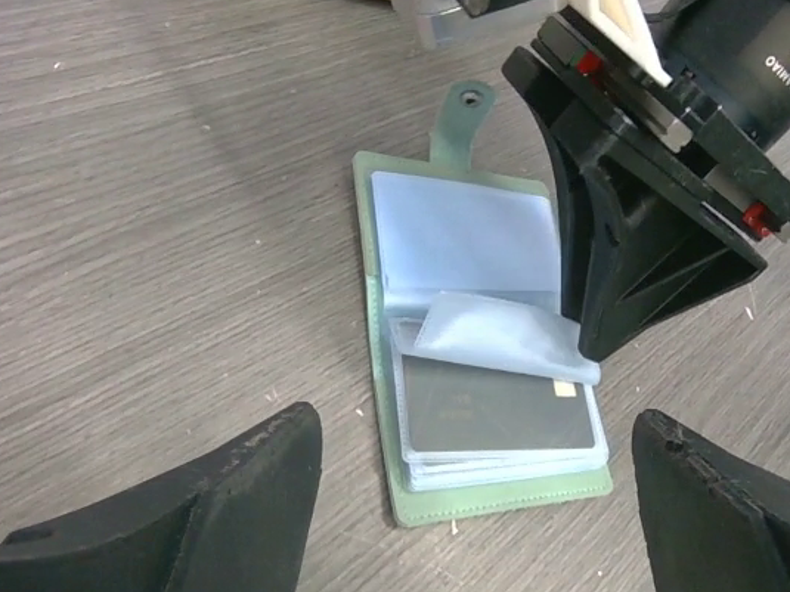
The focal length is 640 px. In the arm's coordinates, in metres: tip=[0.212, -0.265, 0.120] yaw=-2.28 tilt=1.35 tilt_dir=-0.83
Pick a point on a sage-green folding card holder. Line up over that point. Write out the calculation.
Sage-green folding card holder: at (423, 507)
Spot straight below the gripper: (345, 503)
Gap right in the image ≈ 0.028 m
Gap up in the image ≈ 0.001 m
Image right, in the arm's axes = (cos(yaw), sin(yaw)) = (cos(-2.28), sin(-2.28)) = (-0.651, -0.759)
Image up, in the arm's axes = (-sin(yaw), cos(yaw)) = (0.759, -0.651)
Move = gap right × image right + gap up × image up = 0.028 × (-0.651, -0.759) + 0.001 × (0.759, -0.651) = (-0.017, -0.022) m
Target = tip + move = (0.212, -0.265) + (-0.017, -0.022) = (0.195, -0.287) m
Distance to move = √((-0.017)² + (-0.022)²) = 0.028 m
Lined up before the move (within 0.02 m)? 0.028 ≥ 0.02, so no
